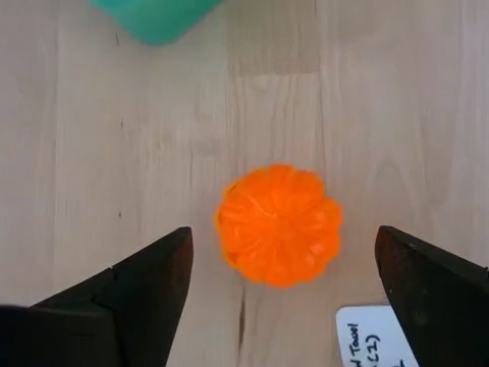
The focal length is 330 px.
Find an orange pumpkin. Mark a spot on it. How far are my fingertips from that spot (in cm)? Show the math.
Where the fingertips would meet: pixel (277, 244), depth ≈ 11.0 cm
Orange pumpkin: pixel (278, 217), depth ≈ 12.7 cm
Forward = object depth − fingertip depth = 12.7 − 11.0 = 1.7 cm
Right of the fingertips ≈ 0.2 cm
Down from the fingertips ≈ -0.7 cm
Distance = √(forward² + right² + down²) = √(1.7² + 0.2² + (-0.7)²) = 1.8 cm
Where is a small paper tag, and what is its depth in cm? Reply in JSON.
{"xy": [373, 343], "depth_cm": 13.6}
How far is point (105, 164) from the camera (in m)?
0.17
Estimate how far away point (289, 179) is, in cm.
13.2
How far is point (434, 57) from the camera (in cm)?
15.9
